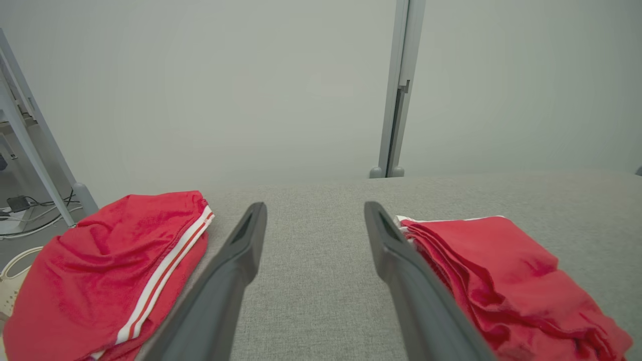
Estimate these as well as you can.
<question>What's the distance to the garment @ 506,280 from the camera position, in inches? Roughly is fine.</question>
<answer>The camera is 7 inches from the garment @ 506,280.</answer>
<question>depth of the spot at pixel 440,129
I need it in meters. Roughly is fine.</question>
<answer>It's 0.76 meters away.</answer>
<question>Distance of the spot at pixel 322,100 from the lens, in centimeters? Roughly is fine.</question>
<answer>69 centimeters.</answer>
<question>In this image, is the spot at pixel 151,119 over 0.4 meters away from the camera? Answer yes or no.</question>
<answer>yes</answer>
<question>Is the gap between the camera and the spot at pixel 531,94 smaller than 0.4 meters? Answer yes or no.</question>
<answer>no</answer>
